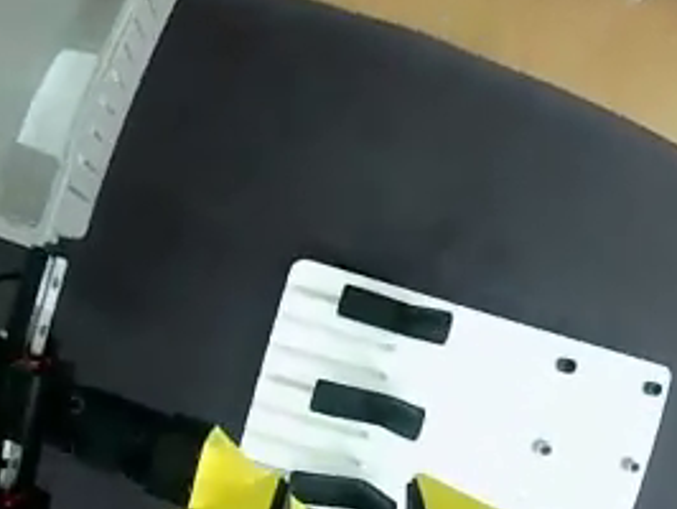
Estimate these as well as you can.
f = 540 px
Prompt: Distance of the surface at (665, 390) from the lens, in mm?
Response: About 350 millimetres.

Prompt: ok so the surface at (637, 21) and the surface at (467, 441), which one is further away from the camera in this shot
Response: The surface at (637, 21).

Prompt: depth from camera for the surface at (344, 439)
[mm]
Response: About 339 millimetres.

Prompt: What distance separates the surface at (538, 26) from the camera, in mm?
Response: About 1210 millimetres.

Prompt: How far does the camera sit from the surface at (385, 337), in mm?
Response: About 348 millimetres.

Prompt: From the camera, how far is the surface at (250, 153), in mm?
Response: About 369 millimetres.

